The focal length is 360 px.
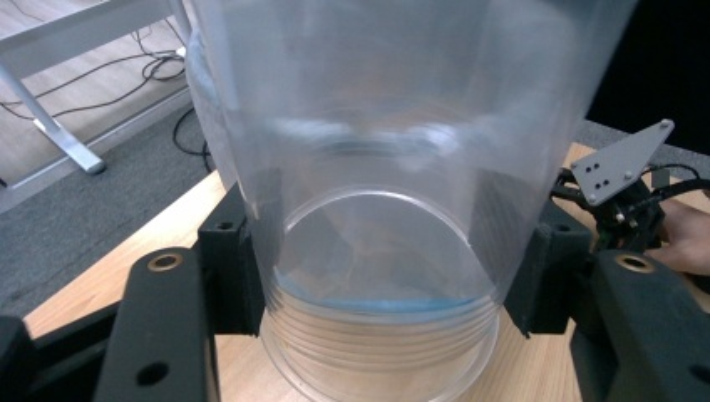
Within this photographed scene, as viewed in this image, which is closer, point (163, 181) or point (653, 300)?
point (653, 300)

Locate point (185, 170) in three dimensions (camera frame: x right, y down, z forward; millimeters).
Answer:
(-662, -122, 1411)

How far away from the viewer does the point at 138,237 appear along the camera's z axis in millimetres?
453

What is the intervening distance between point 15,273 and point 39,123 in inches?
32.13

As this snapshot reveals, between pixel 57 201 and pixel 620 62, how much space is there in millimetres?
1948

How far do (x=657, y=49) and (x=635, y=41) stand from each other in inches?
2.32

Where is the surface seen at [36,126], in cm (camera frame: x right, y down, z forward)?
(-141.8, -33.3, 160.2)

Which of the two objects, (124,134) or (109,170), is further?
(124,134)

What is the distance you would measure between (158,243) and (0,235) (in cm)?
125.1

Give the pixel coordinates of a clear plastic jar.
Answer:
[369,218]

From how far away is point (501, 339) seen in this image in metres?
0.364

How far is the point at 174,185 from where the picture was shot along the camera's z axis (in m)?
1.361

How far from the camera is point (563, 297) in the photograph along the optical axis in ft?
0.274

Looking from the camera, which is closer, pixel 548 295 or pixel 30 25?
pixel 548 295

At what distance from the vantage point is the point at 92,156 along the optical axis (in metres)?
1.422

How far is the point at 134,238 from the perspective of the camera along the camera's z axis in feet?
1.483

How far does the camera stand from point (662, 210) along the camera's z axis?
34.7 cm

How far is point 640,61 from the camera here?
104.4 cm
